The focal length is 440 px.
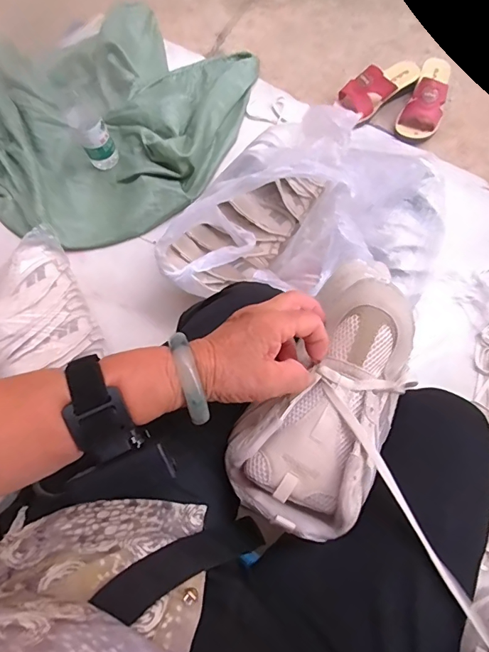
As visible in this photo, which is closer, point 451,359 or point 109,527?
point 109,527

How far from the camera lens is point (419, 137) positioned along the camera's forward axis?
0.965 meters

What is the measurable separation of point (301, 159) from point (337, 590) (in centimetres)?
48.2

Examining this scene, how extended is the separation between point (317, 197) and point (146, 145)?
1.216ft

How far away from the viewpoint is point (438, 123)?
3.155 feet

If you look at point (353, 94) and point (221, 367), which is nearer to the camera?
point (221, 367)

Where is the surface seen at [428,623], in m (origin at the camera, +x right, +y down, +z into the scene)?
(0.131, 0.211, 0.309)

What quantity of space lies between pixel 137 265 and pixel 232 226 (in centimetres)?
29.4

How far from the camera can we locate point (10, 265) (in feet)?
2.454

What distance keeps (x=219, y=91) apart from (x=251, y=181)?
0.472 metres

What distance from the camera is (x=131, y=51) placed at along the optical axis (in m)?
1.034

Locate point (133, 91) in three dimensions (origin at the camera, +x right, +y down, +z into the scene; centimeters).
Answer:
(-24.5, -52.0, 97.0)

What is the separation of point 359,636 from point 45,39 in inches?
57.52

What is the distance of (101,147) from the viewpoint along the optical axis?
2.972 ft

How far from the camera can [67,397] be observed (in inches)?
10.54

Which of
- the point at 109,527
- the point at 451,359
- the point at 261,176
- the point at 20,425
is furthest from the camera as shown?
the point at 451,359

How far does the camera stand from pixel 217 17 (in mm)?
1165

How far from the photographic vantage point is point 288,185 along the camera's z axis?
78.1cm

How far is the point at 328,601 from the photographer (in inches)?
13.21

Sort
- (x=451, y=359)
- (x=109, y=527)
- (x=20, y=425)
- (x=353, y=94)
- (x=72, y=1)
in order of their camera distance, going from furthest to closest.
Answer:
(x=72, y=1)
(x=353, y=94)
(x=451, y=359)
(x=109, y=527)
(x=20, y=425)

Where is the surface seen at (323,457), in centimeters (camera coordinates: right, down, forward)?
(6.1, 10.1, 33.4)

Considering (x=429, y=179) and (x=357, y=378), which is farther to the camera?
(x=429, y=179)

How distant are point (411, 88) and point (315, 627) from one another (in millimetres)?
1086
